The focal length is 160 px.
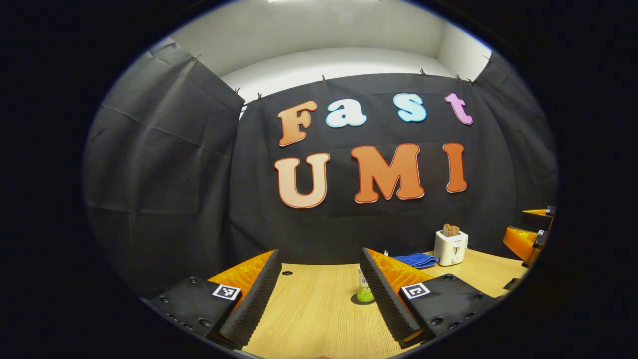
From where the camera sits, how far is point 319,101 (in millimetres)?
880

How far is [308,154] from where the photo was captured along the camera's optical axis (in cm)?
82.0

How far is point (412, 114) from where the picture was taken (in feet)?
2.362

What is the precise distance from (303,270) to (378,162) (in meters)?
0.702

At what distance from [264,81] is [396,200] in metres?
1.404

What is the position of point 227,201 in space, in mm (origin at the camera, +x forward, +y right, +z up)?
(798, -524, -121)

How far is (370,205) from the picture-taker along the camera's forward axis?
0.705 m

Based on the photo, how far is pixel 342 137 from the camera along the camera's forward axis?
0.792 metres

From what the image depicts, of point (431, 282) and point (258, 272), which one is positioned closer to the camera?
point (431, 282)

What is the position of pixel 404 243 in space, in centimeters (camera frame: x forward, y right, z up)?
(67.1, 43.5, -35.2)

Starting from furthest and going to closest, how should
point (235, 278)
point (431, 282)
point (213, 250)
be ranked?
1. point (213, 250)
2. point (235, 278)
3. point (431, 282)

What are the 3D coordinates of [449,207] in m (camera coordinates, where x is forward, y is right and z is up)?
(0.613, 0.673, -0.147)

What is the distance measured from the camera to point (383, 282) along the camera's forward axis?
81 millimetres

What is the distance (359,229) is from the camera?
2.329ft

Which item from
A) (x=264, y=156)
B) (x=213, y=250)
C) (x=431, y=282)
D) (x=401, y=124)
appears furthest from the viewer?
(x=264, y=156)

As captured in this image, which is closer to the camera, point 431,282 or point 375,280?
point 431,282

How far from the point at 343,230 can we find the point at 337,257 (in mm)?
177

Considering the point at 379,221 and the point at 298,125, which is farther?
the point at 298,125

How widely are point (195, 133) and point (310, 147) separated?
641 millimetres

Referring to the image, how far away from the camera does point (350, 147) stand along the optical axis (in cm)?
76.8

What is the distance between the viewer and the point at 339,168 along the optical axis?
761 millimetres

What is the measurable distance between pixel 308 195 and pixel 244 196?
1.234ft

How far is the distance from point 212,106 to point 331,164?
840mm
